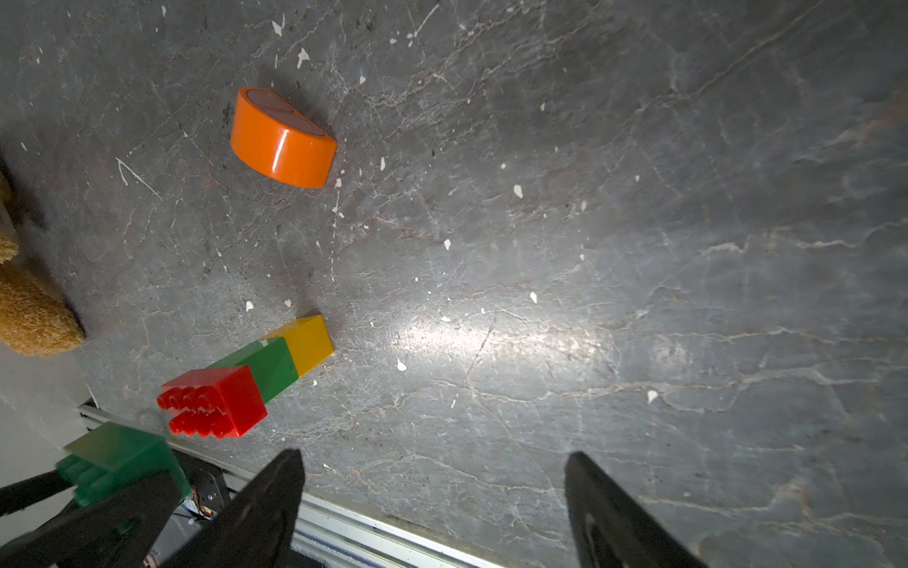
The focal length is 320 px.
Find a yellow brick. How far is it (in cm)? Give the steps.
Position in the image: (304, 334)
Edges: (289, 323), (318, 364)
Apparent size = sqrt((318 - 289)^2 + (364 - 323)^2) = 50 px
Actual size ≈ 3.6 cm
Depth = focal length * actual size / apparent size = 320 * 3.6 / 50 = 23.0 cm
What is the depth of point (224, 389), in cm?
17.4
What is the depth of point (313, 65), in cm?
19.9
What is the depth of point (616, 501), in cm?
7.7
